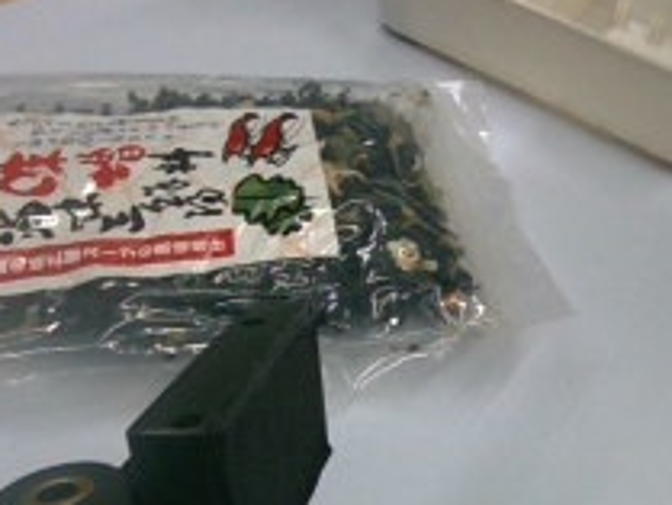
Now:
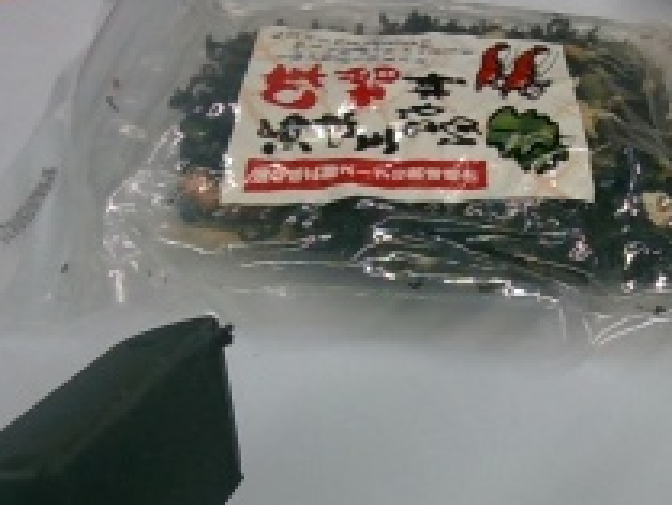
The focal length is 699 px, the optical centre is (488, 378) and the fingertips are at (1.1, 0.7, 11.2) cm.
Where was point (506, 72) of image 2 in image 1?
[253, 141]
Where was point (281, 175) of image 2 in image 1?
[20, 264]
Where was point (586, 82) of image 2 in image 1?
[333, 143]
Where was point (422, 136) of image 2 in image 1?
[169, 211]
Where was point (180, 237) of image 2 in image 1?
out of view
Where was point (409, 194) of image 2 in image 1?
[157, 269]
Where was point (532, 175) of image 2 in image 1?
[278, 238]
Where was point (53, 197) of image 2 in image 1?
out of view
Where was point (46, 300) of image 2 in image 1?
out of view
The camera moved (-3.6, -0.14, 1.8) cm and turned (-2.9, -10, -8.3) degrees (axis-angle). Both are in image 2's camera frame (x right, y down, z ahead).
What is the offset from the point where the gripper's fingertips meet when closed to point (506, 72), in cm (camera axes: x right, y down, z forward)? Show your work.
Same point in image 1: (253, 141)
Lens distortion: small
Corrected for the turn = (253, 141) rotated by (2.9, 10, 8.3) degrees = (417, 88)
Parallax in x = 417 − 506 = -89 px
Pixels from centre = 417 − 488 = -71 px
Depth = (focal length × move right − pixels from centre × move ahead) / parallax = (699 × (-3.6) − (-71) × 1.8) / (-89) = (-2516.4 − (-127.8)) / (-89) = -2388.6 / (-89) = 26.8 cm
Right of the camera = (x − centre x) × depth / focal length = (506 − 488) × 26.8 / 699 = 0.7 cm
Down from the camera = (y − centre y) × depth / focal length = (72 − 378) × 26.8 / 699 = -11.7 cm
From the fingertips = (right, down, depth) − fingertips = (0.7, -11.7, 26.8) − (1.1, 0.7, 11.2) = (-0.4, -12.4, 15.6) cm
Between the fingers? no
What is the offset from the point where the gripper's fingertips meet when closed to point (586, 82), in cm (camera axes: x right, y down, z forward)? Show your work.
Same point in image 1: (333, 143)
Lens distortion: small
Corrected for the turn = (333, 143) rotated by (2.9, 10, 8.3) degrees = (493, 97)
Parallax in x = 493 − 586 = -93 px
Pixels from centre = 493 − 488 = 5 px
Depth = (focal length × move right − pixels from centre × move ahead) / parallax = (699 × (-3.6) − 5 × 1.8) / (-93) = (-2516.4 − 9) / (-93) = -2525.4 / (-93) = 27.2 cm
Right of the camera = (x − centre x) × depth / focal length = (586 − 488) × 27.2 / 699 = 3.8 cm
Down from the camera = (y − centre y) × depth / focal length = (82 − 378) × 27.2 / 699 = -11.5 cm
From the fingertips = (right, down, depth) − fingertips = (3.8, -11.5, 27.2) − (1.1, 0.7, 11.2) = (2.7, -12.2, 16.0) cm
Between the fingers? no
